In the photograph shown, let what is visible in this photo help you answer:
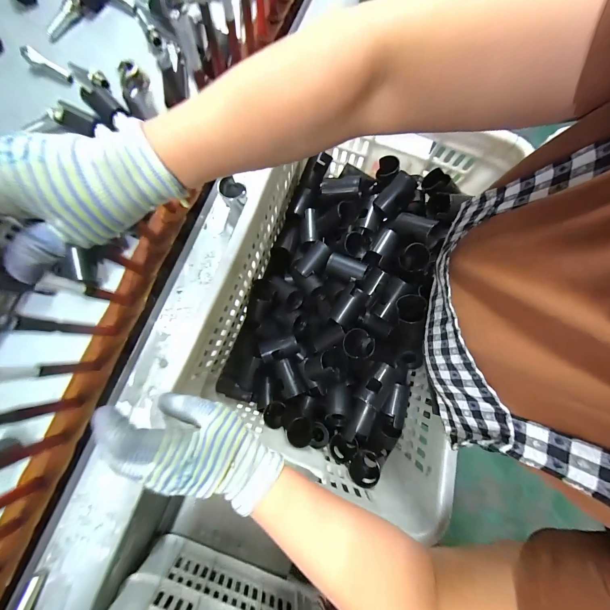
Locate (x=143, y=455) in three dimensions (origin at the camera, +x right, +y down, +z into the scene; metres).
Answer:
(-0.128, 0.119, 0.212)

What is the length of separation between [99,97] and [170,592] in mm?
788

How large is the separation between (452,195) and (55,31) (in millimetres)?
706

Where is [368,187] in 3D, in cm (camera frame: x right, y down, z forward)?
(12.4, -23.0, 52.5)

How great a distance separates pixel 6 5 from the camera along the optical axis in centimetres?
43.6

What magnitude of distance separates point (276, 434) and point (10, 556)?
364 millimetres

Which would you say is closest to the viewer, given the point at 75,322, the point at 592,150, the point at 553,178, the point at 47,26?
the point at 592,150

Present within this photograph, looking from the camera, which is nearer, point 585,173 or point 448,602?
point 585,173

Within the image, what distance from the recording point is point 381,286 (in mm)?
441

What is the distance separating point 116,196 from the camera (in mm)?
194

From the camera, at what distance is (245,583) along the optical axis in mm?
491

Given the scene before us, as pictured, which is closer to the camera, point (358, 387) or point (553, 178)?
point (553, 178)

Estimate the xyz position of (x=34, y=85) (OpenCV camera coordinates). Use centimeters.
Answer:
(-44.4, -36.1, 44.1)

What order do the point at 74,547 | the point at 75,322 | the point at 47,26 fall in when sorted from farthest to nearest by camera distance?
the point at 47,26
the point at 74,547
the point at 75,322

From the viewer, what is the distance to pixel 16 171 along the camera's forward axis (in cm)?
16.5

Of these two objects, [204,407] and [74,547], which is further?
[74,547]

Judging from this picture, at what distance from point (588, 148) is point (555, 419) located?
17.5 centimetres

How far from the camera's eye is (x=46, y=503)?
0.36 meters

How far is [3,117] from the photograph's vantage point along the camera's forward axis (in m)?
0.45

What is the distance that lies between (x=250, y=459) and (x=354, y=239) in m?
0.37

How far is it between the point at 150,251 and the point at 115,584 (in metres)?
0.49

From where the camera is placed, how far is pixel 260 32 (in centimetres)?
47.0

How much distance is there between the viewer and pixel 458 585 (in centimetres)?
21.0
